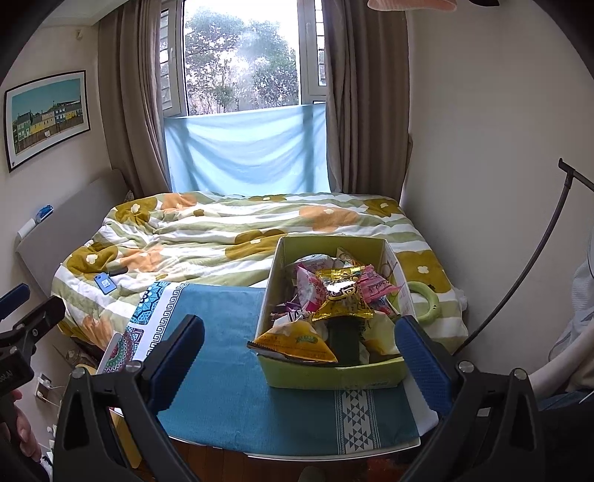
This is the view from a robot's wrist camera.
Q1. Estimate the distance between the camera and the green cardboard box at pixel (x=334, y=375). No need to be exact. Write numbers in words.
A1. Thirty centimetres.

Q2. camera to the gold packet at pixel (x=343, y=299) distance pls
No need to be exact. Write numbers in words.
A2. Thirty-three centimetres.

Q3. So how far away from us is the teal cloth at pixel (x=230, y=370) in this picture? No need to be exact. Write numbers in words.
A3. Thirty-nine centimetres.

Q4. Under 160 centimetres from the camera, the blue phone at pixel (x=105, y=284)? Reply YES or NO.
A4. YES.

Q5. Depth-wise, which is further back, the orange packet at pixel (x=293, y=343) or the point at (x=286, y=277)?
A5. The point at (x=286, y=277).

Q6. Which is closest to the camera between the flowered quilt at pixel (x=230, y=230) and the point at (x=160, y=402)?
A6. The point at (x=160, y=402).

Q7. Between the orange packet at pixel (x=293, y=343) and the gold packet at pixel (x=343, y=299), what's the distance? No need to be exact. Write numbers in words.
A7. Ten centimetres.

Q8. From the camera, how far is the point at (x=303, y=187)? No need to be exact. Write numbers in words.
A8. One hundred sixty-seven centimetres.

